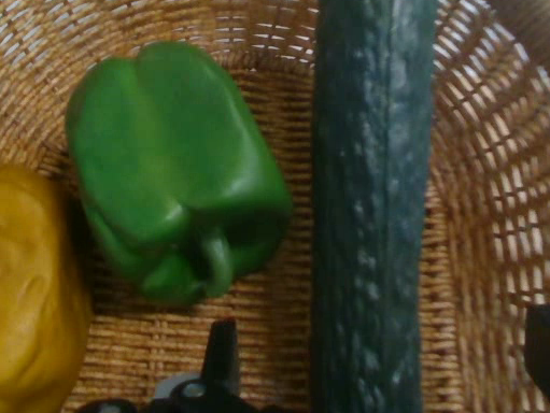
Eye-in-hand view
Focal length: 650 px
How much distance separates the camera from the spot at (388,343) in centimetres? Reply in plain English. The distance from the camera to the spot at (388,343) is 18.9 cm.
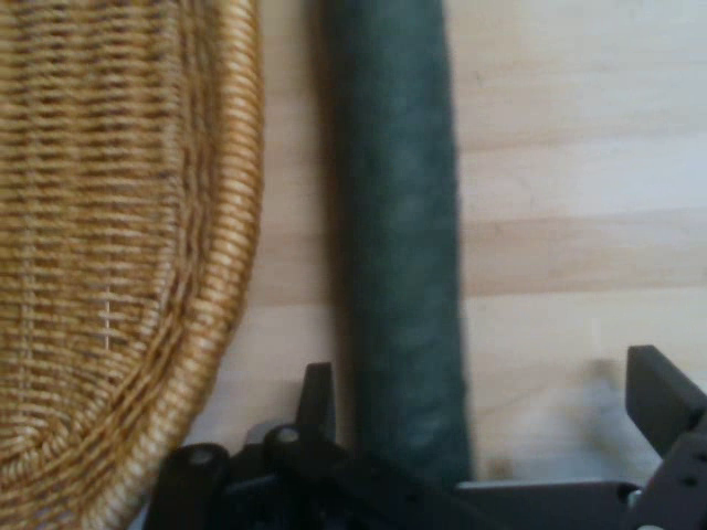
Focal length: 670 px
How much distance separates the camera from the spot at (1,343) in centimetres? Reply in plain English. The distance from the camera to the spot at (1,343) is 21.8 cm.
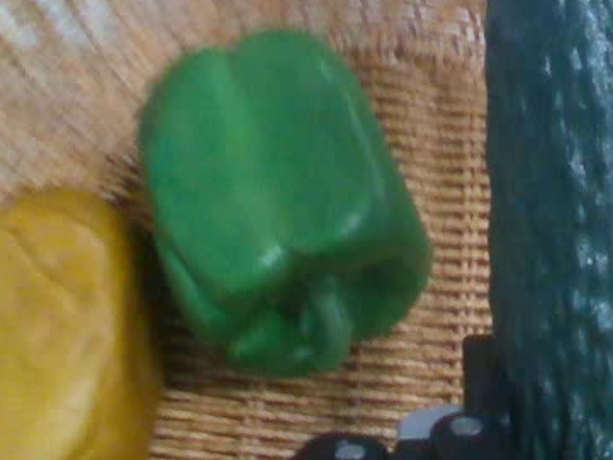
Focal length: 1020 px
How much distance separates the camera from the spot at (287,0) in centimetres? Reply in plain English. The distance from the camera to the spot at (287,0) is 32.5 cm.
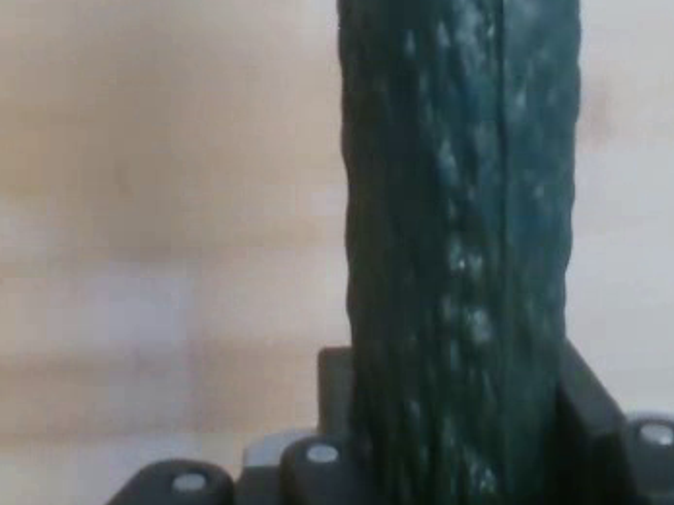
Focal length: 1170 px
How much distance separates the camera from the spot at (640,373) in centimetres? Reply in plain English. The distance from the camera to the spot at (640,373) is 30.6 cm.
